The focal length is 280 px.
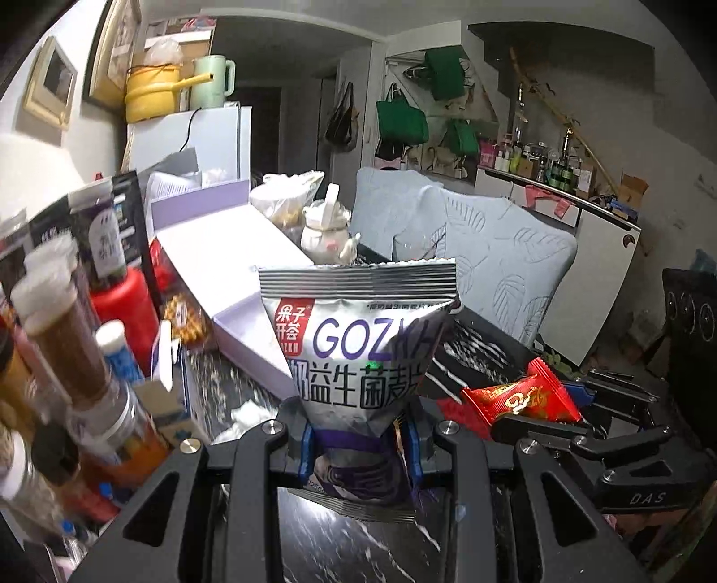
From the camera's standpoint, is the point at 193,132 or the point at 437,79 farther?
the point at 437,79

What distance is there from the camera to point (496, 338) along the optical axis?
44.9 cm

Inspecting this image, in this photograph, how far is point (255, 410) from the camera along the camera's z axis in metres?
0.28

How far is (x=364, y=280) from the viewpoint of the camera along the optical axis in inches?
3.11

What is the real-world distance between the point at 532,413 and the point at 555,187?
1.74 meters

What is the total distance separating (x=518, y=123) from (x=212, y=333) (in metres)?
2.30

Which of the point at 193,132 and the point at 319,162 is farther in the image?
the point at 319,162

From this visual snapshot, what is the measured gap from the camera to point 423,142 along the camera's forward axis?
189.3 cm

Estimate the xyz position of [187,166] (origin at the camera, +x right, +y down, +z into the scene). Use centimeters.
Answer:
(-39.4, -31.7, 49.1)

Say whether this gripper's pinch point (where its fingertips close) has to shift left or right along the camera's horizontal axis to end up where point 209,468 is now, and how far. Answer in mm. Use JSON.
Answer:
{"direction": "left", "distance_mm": 42}

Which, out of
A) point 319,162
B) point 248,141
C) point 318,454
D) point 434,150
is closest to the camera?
point 318,454

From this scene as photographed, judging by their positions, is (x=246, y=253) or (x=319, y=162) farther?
(x=319, y=162)

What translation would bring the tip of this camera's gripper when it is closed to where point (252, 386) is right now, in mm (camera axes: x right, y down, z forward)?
(-134, 72, 195)

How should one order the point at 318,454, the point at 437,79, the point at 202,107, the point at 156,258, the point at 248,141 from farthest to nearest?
1. the point at 437,79
2. the point at 248,141
3. the point at 202,107
4. the point at 156,258
5. the point at 318,454

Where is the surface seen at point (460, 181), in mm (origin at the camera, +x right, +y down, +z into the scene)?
(909, -1077, 2140)

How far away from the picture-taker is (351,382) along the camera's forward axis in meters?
0.07

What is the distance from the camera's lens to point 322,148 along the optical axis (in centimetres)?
275.9

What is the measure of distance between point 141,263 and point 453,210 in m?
0.70

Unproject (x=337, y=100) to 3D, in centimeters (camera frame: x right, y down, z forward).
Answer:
(-18.6, -186.0, 202.1)

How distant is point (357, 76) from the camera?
5.634 feet

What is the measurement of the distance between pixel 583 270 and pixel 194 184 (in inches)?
70.97

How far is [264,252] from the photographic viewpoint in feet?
1.52

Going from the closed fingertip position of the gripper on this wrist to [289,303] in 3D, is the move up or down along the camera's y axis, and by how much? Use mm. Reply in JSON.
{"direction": "up", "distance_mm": 35}

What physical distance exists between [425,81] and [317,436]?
2.61 m

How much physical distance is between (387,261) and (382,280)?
0.64 metres

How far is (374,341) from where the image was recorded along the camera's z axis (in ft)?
0.24

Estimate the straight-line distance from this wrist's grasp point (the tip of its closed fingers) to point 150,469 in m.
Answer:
0.22
